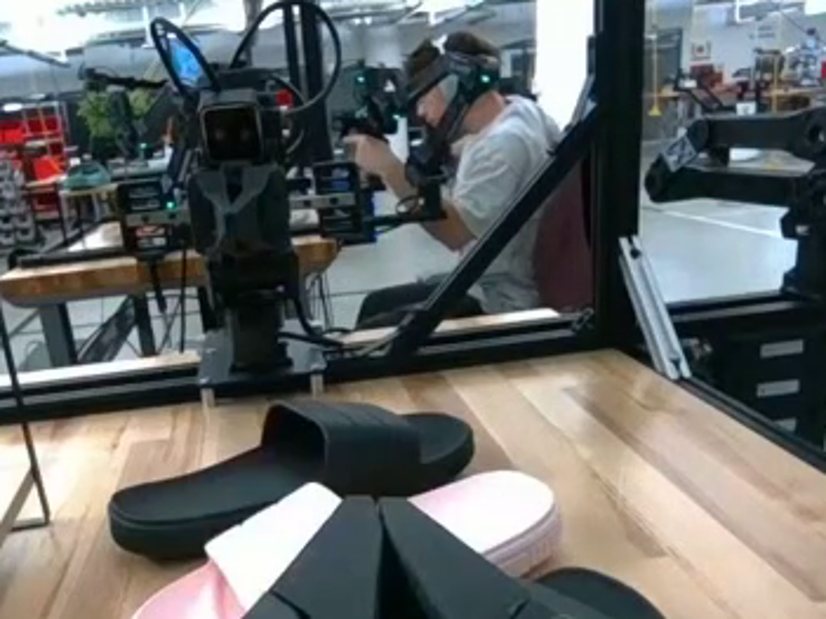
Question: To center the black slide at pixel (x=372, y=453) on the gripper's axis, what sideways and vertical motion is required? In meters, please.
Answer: 0.025 m to the right, 0.147 m down.

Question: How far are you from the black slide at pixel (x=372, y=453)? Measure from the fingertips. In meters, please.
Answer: 0.397 m.

